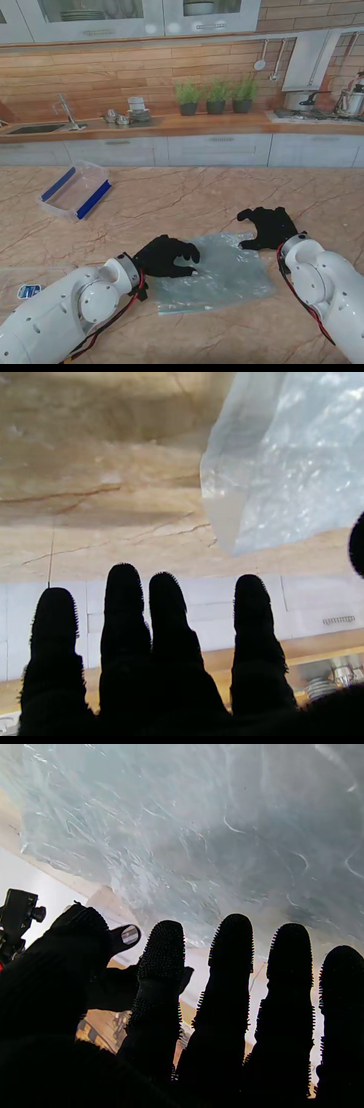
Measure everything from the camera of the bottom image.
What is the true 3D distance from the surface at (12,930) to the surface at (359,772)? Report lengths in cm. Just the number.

30.0

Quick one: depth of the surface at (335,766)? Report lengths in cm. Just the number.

6.2

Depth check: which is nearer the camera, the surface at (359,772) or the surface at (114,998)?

surface at (359,772)

